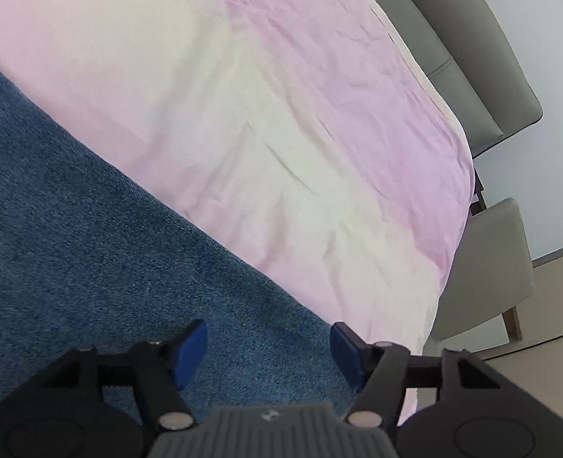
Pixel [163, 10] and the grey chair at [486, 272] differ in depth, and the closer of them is pixel [163, 10].
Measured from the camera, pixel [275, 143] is 30 cm away.
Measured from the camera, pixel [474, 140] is 83 cm away.
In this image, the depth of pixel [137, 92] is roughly 20 cm.
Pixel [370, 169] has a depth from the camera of 43 cm.
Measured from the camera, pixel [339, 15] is 46 cm away.
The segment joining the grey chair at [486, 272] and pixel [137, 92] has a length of 90 cm.
